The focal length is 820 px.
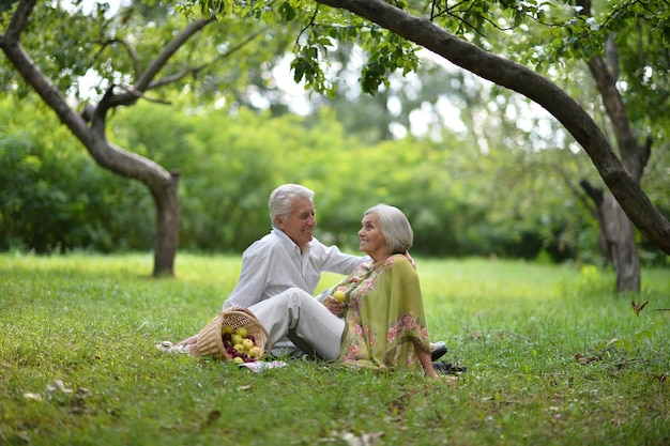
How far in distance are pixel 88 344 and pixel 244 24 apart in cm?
770

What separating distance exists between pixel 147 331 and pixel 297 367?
199 cm

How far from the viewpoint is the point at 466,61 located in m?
5.32

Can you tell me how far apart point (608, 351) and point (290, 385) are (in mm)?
3147

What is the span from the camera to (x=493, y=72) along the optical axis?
533 centimetres

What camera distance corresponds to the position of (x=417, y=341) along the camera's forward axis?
5.46m

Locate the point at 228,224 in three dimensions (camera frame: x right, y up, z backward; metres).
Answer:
(-2.73, -0.03, -21.08)

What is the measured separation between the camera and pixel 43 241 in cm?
1733

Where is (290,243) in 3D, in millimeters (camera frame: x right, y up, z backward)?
(-332, -152, -6145)

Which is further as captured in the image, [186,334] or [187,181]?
[187,181]

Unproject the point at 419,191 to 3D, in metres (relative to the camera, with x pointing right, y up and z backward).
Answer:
(2.57, 0.95, -25.16)

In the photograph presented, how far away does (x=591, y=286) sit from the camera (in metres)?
13.3

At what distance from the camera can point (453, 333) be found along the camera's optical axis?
8.19 metres

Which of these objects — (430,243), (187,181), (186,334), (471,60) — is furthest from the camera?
(430,243)

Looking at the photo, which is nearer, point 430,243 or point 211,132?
point 211,132

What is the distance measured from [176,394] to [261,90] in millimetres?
28685

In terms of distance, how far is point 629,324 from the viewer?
8578mm

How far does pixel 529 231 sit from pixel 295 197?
20.8 metres

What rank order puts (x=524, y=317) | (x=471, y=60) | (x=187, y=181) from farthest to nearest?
(x=187, y=181), (x=524, y=317), (x=471, y=60)

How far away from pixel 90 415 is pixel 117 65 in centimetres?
875

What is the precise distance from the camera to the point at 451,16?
21.7 ft

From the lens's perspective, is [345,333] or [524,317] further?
[524,317]

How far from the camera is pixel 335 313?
586cm
